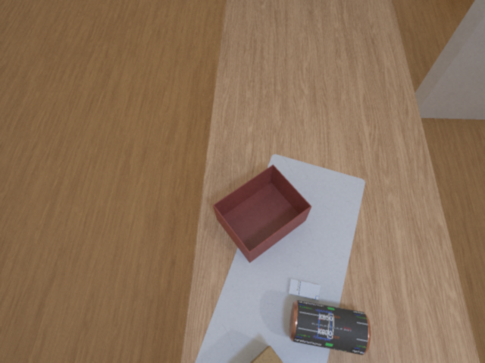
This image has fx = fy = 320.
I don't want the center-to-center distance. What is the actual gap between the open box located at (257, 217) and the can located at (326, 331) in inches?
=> 4.1
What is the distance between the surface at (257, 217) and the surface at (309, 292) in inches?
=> 6.9
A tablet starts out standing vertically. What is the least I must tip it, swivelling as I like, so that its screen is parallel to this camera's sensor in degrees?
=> 63
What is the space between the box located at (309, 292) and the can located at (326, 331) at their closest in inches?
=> 0.7
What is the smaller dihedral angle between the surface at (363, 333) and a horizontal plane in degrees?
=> 6
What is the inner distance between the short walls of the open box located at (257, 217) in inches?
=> 5.6
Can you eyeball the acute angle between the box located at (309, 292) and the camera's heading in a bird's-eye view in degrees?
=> 74
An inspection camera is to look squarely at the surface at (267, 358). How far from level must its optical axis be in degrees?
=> 90
